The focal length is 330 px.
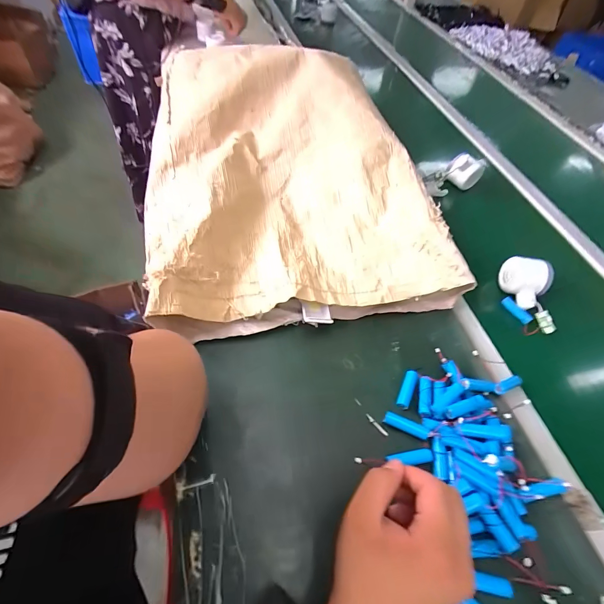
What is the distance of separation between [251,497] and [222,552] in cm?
5.0

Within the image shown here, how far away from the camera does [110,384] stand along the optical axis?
14.4 cm

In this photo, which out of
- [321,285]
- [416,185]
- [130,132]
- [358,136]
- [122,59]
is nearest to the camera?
[321,285]

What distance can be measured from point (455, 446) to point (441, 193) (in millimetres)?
521

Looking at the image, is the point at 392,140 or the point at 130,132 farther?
the point at 130,132

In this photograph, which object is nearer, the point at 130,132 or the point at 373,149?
the point at 373,149

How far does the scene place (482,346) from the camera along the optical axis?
46.1 cm

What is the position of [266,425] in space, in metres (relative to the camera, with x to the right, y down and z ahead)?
(-0.041, 0.143, 0.376)

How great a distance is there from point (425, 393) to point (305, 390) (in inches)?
5.77

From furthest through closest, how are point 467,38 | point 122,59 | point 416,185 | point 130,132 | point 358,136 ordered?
point 467,38 → point 130,132 → point 122,59 → point 358,136 → point 416,185

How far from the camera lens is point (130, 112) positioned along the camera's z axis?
3.367 ft

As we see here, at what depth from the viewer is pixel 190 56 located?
668mm

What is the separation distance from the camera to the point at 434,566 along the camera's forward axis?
0.22 m

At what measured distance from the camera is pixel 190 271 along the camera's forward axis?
0.41m

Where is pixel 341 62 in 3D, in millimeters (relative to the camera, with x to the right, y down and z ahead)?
(81, -486, 661)

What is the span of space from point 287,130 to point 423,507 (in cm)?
61.2

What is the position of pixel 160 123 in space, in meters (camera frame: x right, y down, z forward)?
(-0.250, -0.315, 0.577)

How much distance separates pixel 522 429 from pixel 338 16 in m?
1.41

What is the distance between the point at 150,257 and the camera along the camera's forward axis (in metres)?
0.45

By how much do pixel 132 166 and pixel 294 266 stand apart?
101.8 cm

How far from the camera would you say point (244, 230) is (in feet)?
1.61

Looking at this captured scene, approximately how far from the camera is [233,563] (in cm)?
30.0

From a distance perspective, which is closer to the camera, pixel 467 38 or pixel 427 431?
pixel 427 431
